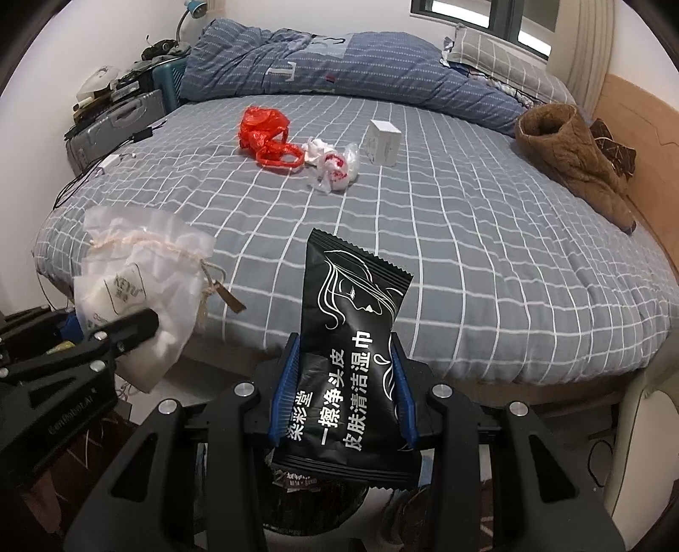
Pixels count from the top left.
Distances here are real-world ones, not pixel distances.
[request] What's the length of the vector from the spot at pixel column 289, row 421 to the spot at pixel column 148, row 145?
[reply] 813 mm
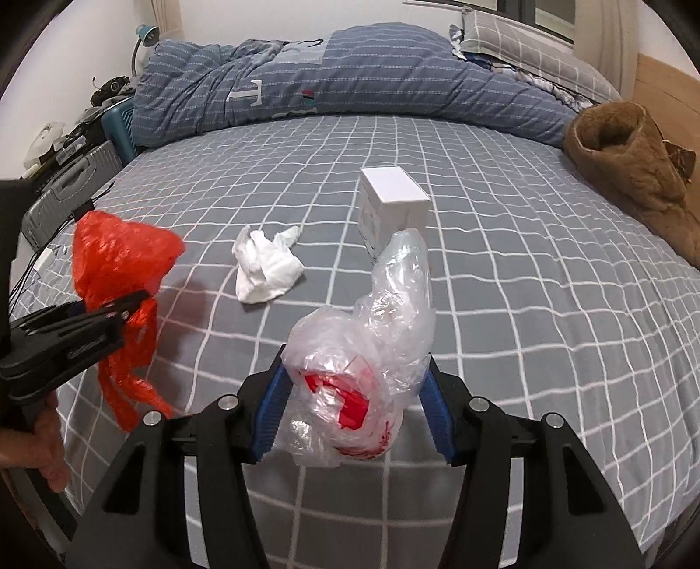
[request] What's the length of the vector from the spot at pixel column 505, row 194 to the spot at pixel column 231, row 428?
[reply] 415 mm
